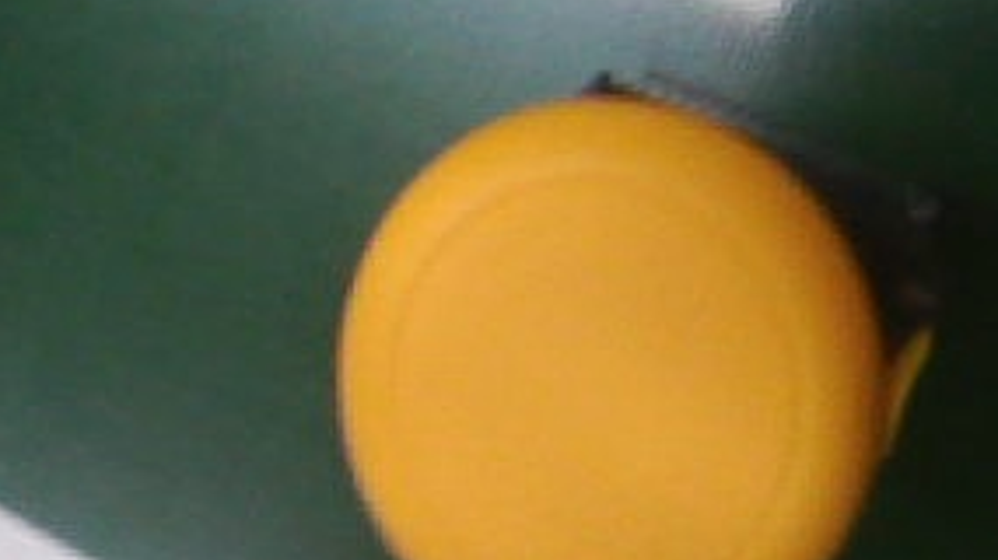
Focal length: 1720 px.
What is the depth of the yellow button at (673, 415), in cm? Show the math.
Physical size ≈ 3.8 cm
Edge pixels: (365, 261), (857, 507)
Size in the image = √((857 - 365)² + (507 - 261)²) = 550 px
Depth = focal length × physical size / size in the image = 1720 × 3.8 / 550 = 11.9 cm
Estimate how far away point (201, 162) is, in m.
0.207
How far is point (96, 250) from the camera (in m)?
0.211
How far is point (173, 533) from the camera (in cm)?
20.7
